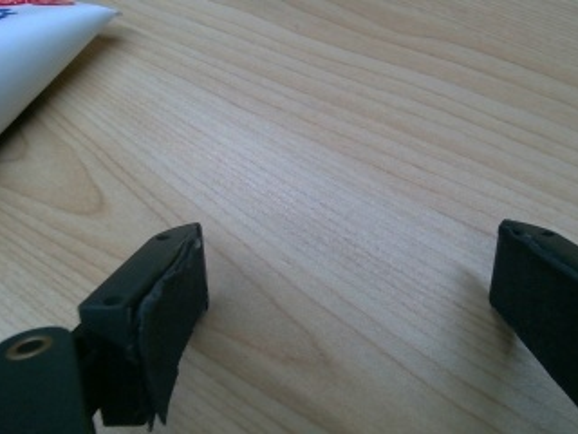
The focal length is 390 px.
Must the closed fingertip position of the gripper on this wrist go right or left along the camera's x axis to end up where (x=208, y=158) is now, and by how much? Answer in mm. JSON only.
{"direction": "left", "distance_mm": 43}

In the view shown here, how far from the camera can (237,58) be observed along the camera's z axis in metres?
0.152

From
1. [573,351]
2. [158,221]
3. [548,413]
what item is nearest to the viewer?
[573,351]

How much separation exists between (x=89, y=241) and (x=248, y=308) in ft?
0.167

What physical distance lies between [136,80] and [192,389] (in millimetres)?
111

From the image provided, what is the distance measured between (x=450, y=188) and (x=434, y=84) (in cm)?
4.6

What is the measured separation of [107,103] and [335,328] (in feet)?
0.364

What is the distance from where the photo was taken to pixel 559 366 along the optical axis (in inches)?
2.62

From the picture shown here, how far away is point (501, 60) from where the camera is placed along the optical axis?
144 mm

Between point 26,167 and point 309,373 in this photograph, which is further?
point 26,167

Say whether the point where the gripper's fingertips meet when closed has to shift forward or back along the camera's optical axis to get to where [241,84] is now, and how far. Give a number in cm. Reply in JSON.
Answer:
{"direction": "forward", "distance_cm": 3.3}

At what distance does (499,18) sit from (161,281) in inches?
6.63

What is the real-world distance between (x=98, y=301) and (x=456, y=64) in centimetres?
14.3

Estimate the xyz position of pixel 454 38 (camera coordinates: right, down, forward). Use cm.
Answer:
(6.6, -7.1, 15.1)

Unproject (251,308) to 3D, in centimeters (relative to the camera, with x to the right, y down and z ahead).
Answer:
(-0.9, 2.4, 10.3)

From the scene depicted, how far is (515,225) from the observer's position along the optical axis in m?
0.080

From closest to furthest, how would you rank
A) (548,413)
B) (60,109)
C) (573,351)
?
(573,351), (548,413), (60,109)

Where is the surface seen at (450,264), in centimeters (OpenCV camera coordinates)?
(4.5, 1.3, 10.6)

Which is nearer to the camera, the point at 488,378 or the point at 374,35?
the point at 488,378

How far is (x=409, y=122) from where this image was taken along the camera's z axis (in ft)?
0.432

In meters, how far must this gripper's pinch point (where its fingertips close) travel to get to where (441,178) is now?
0.037

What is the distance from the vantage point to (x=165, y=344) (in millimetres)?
68

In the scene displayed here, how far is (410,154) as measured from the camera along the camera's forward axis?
0.125m

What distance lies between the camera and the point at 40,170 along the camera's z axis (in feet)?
0.426

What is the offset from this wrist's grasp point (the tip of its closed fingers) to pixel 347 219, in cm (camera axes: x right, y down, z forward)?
(0.0, -0.6, 0.3)

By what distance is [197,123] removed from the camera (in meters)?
0.136
